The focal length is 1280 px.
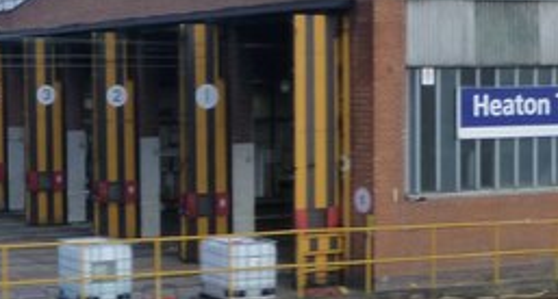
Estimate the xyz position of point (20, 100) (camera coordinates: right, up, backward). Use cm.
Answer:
(-791, 149, -3890)

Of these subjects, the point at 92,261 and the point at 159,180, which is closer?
the point at 92,261

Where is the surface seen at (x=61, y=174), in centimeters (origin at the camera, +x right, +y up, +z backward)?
(-586, -69, -3447)

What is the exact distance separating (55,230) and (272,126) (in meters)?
6.79

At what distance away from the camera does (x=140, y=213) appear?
30.2 m

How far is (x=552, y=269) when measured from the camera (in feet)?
83.2

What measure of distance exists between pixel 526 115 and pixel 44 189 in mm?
14264

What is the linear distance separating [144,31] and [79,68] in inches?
200

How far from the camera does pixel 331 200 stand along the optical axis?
79.4 feet

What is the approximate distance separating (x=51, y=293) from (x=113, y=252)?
263cm

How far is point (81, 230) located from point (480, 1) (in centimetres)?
1317

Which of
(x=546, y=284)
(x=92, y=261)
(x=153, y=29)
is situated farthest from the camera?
(x=153, y=29)

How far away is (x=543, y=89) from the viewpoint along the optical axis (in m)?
25.6

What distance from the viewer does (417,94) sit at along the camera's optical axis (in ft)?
78.9

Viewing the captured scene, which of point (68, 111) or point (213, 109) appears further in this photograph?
point (68, 111)

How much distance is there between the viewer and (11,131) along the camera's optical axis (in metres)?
38.7

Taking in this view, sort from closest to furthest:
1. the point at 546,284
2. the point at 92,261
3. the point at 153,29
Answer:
1. the point at 92,261
2. the point at 546,284
3. the point at 153,29

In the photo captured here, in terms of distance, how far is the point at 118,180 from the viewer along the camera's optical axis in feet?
99.1

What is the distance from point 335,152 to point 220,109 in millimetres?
3030

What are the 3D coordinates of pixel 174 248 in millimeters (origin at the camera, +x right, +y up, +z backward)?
(-2361, -2243, -29177)

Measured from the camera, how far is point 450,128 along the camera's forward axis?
2448cm

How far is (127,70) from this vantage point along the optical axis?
29.7m

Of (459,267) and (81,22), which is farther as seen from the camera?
(81,22)
